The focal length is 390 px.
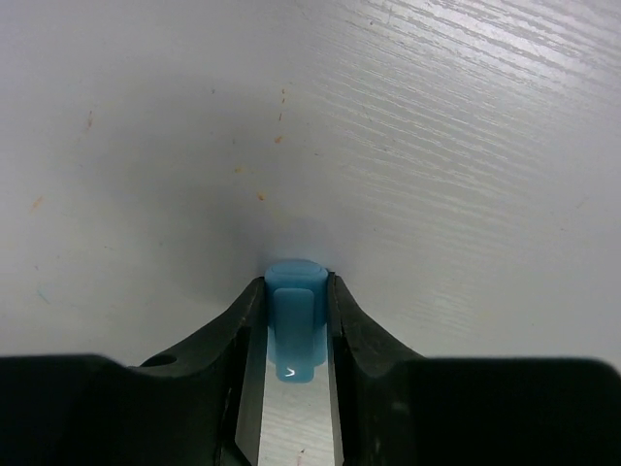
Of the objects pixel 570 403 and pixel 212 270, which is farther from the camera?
pixel 212 270

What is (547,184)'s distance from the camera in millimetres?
133

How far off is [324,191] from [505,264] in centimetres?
7.4

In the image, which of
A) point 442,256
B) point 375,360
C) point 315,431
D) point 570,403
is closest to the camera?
point 570,403

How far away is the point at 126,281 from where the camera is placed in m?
0.150

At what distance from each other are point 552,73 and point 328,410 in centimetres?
15.6

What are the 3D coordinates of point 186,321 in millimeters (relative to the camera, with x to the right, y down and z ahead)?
(-51, 35, 156)

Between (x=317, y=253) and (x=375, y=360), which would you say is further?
(x=317, y=253)

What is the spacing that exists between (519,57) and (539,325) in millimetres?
102

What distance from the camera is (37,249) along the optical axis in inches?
5.74

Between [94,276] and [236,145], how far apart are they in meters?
0.078

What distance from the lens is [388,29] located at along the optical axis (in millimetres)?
117

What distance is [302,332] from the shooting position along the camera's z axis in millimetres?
140

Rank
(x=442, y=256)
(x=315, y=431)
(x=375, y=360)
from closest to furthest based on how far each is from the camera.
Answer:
(x=375, y=360) → (x=442, y=256) → (x=315, y=431)

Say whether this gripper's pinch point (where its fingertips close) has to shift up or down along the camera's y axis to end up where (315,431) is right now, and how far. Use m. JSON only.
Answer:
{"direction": "down", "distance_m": 0.071}

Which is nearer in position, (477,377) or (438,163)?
(477,377)

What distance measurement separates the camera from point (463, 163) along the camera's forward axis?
131 millimetres

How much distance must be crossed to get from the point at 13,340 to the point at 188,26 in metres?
0.147

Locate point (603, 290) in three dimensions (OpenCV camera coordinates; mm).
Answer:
(113, 21, 147)

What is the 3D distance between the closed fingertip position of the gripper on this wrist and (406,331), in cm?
4.8

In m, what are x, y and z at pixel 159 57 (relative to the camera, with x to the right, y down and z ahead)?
(-0.049, -0.057, 0.121)

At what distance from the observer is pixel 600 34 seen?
11.7 cm

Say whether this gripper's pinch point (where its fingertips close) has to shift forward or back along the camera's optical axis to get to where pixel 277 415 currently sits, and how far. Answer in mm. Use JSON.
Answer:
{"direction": "forward", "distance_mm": 24}

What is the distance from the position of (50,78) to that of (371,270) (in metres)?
0.128

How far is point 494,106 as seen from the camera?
0.408 feet

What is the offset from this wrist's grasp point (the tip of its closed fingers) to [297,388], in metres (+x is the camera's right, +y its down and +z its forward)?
(-0.001, 0.048, 0.018)

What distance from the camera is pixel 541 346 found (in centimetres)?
15.7
